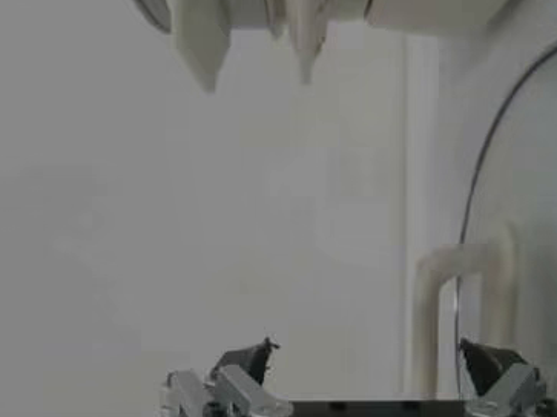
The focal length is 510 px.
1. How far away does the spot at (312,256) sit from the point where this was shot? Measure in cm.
about 59.0 cm
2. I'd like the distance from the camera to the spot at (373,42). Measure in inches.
about 23.8 in
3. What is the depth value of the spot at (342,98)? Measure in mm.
about 602 mm
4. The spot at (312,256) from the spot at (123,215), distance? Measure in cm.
about 21.5 cm
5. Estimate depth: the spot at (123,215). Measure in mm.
about 579 mm
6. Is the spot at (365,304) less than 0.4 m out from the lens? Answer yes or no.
no
